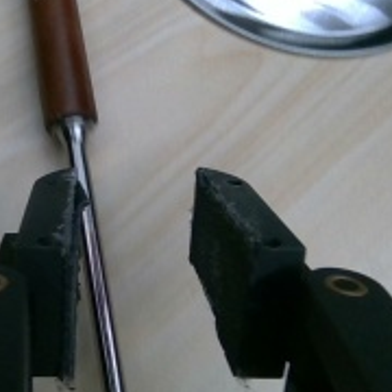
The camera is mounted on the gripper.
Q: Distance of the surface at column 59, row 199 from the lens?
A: Looks like 8.5 cm.
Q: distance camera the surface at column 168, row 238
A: The camera is 15.8 cm from the surface at column 168, row 238.
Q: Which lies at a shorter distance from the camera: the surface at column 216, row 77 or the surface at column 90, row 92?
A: The surface at column 90, row 92.
